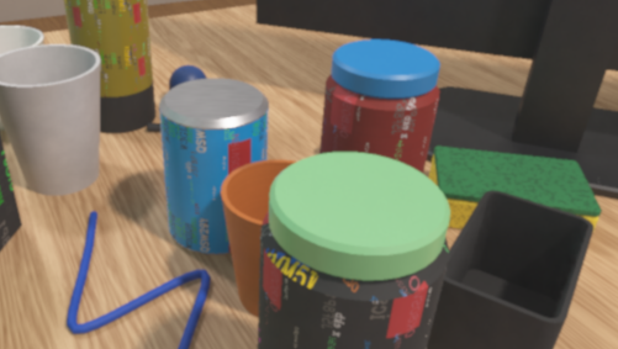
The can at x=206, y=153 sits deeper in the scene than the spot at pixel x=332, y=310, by 15.6 centimeters.
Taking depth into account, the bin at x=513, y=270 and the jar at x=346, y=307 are 23.6 centimeters apart.
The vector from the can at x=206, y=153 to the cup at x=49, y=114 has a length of 14.1 centimeters.
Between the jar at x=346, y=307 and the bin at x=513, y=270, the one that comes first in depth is the jar.
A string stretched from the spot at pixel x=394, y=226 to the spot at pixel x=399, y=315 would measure 3.2 centimeters.
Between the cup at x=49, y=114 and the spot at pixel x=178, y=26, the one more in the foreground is the cup at x=49, y=114.
